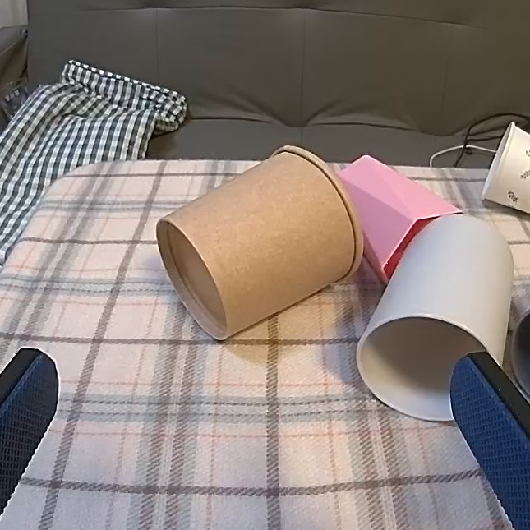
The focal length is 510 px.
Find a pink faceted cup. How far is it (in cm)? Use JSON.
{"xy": [391, 209], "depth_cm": 29.7}
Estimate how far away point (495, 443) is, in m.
0.083
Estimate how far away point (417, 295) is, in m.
0.221
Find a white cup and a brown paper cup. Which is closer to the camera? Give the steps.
White cup: at (443, 310), depth ≈ 20.7 cm
Brown paper cup: at (264, 239), depth ≈ 25.3 cm
Compare the depths: 20.7 < 25.3
Closer: white cup
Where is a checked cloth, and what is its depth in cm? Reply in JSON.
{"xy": [58, 145], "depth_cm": 77.6}
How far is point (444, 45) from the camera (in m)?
0.916
